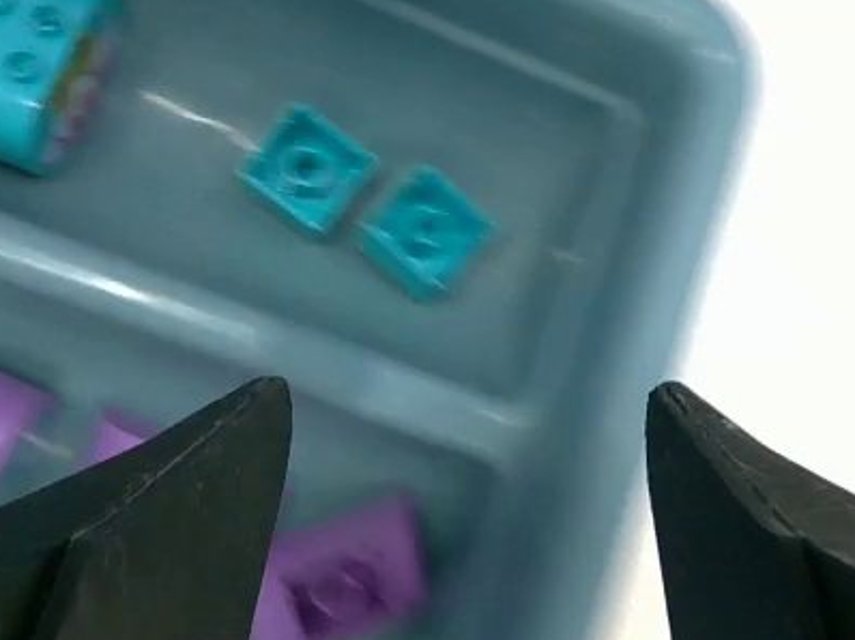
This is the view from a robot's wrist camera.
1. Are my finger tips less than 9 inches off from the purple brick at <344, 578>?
Yep.
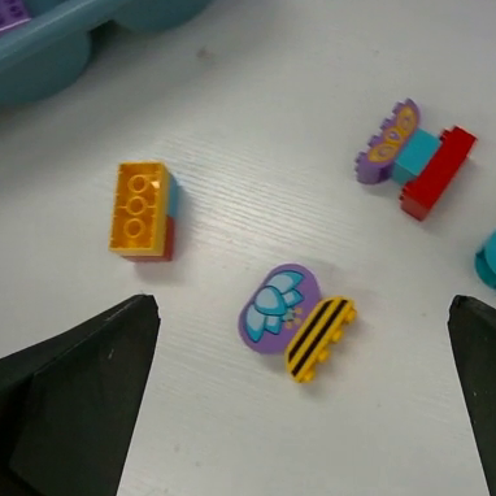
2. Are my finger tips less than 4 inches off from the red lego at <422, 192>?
Nope.
